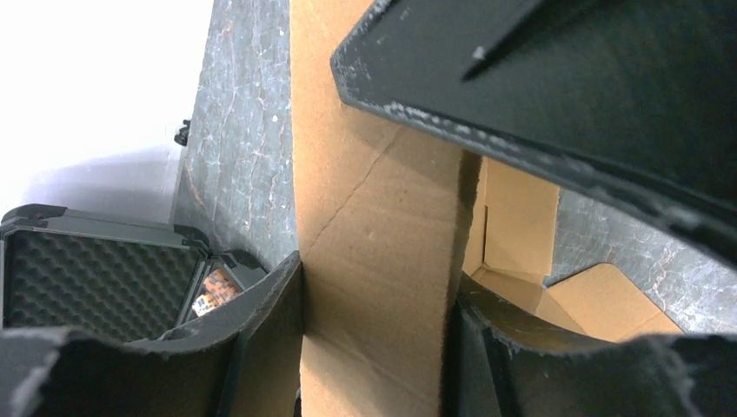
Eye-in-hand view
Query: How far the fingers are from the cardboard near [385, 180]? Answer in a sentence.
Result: The distance from the fingertips to the cardboard near [385, 180] is 54 mm.
